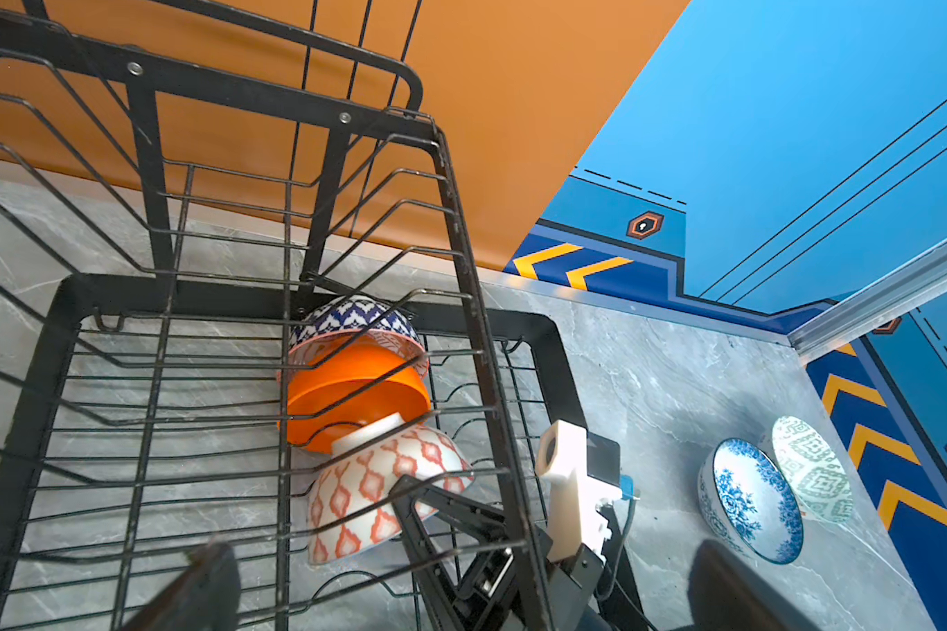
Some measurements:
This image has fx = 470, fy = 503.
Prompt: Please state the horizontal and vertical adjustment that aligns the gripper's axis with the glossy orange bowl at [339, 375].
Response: 8.4 cm to the left; 9.4 cm down.

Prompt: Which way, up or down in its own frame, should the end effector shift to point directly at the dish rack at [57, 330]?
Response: Down.

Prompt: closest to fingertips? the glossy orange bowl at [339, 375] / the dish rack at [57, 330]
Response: The glossy orange bowl.

